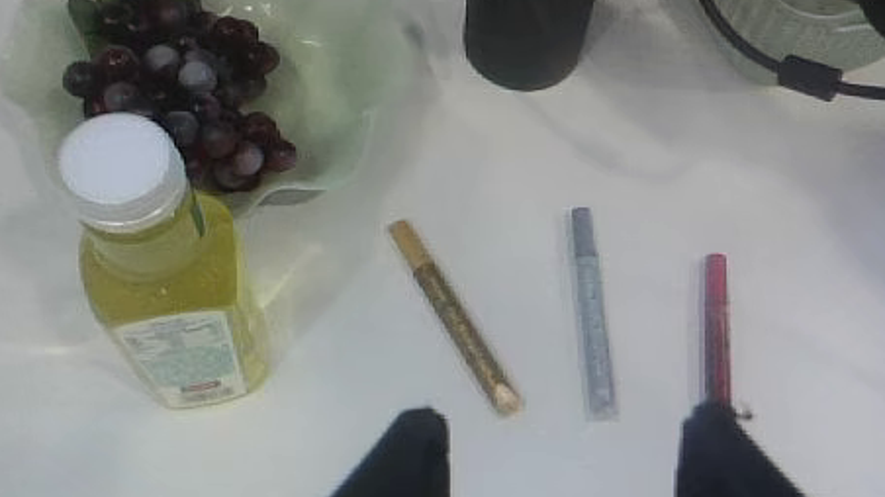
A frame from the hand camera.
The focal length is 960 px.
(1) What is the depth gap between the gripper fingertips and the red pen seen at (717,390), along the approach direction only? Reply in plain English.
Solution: To be level with the red pen seen at (717,390), the gripper must still advance 367 mm.
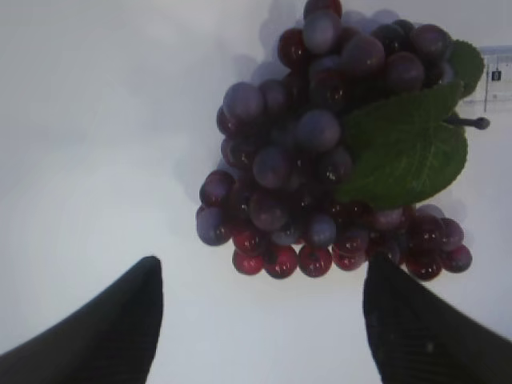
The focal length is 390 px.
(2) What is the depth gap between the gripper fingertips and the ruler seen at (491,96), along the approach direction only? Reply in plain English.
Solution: To be level with the ruler seen at (491,96), the gripper must still advance 126 mm.
